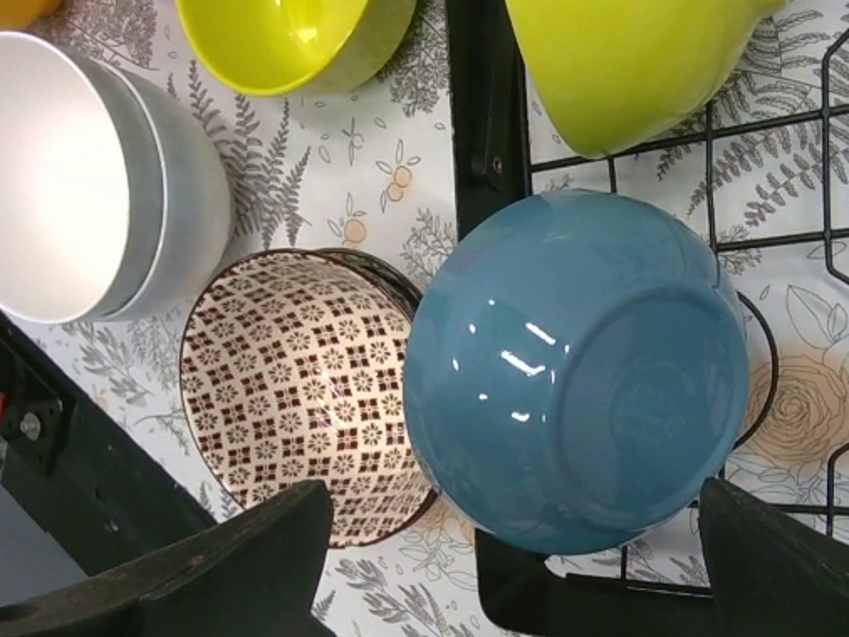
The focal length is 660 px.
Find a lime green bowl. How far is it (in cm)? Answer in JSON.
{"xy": [262, 46], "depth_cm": 29.5}
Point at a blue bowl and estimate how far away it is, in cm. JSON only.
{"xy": [576, 376], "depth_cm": 16.4}
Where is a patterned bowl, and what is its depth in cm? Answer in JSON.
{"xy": [292, 356], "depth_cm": 29.1}
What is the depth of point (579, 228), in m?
0.18
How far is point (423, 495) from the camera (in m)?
0.24
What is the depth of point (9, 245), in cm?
31.1
